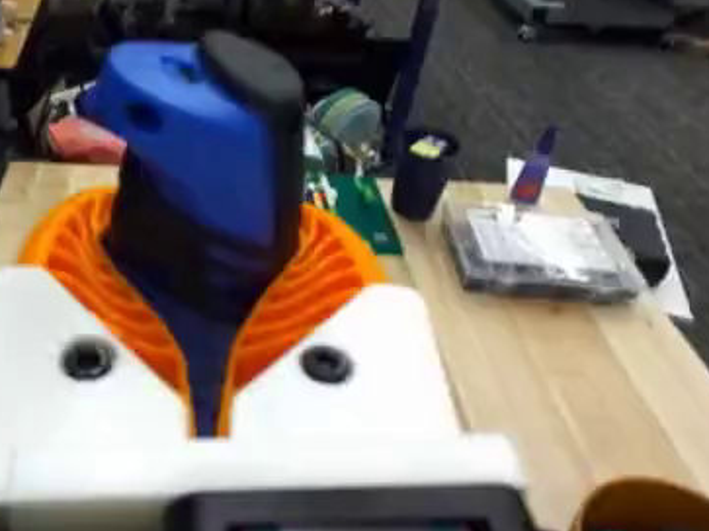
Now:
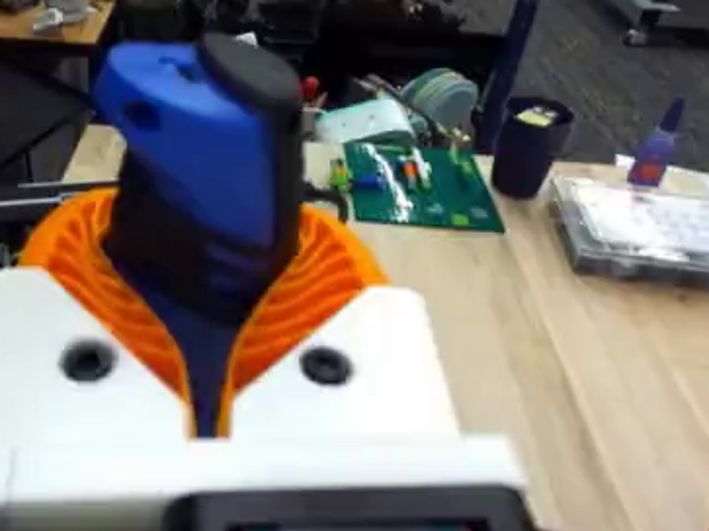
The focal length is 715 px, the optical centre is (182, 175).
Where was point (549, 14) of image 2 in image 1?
[449, 13]
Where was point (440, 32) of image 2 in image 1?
[349, 38]
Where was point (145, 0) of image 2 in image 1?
[63, 7]
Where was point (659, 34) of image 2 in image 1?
[547, 29]
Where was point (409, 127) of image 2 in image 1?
[317, 152]
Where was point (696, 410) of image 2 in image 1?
[565, 415]
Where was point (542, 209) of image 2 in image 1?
[436, 231]
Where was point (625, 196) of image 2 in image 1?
[507, 217]
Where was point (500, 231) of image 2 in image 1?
[399, 253]
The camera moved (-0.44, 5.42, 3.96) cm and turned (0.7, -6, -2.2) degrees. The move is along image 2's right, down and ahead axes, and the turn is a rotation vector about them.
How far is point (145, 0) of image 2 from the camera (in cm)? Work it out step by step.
In image 1: (63, 7)
Lens distortion: small
Corrected for the turn = (63, 7) rotated by (-0.7, 6, 2.2) degrees = (145, 15)
Disparity in y = 15 - 0 = 15 px
Pixels from centre = 15 - 175 = -160 px
Depth = (focal length × move down - pixels from centre × move ahead) / disparity = (715 × 5.42 - (-160) × 3.96) / 15 = (3875.3 - (-633.6)) / 15 = 4508.9 / 15 = 300.6 cm
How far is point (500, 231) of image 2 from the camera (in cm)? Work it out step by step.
In image 1: (399, 253)
Lens distortion: small
Corrected for the turn = (399, 253) rotated by (-0.7, 6, 2.2) degrees = (481, 275)
Disparity in y = 275 - 231 = 44 px
Pixels from centre = 275 - 175 = 100 px
Depth = (focal length × move down - pixels from centre × move ahead) / disparity = (715 × 5.42 - 100 × 3.96) / 44 = (3875.3 - 396) / 44 = 3479.3 / 44 = 79.1 cm
